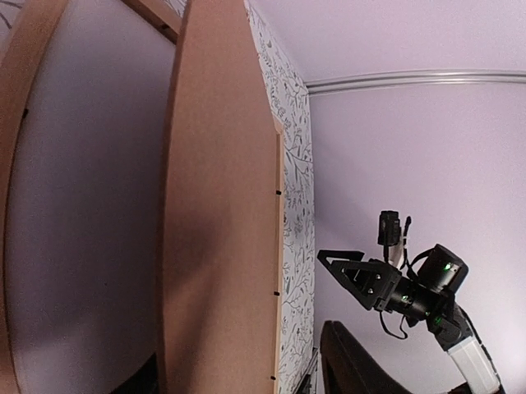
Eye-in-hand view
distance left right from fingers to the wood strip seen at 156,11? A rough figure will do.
76 mm left to line up with the wood strip seen at 156,11.
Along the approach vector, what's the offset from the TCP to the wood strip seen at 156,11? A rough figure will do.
Approximately 141 mm.
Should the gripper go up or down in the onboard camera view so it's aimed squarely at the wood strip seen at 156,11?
It has to go up to point at the wood strip seen at 156,11.
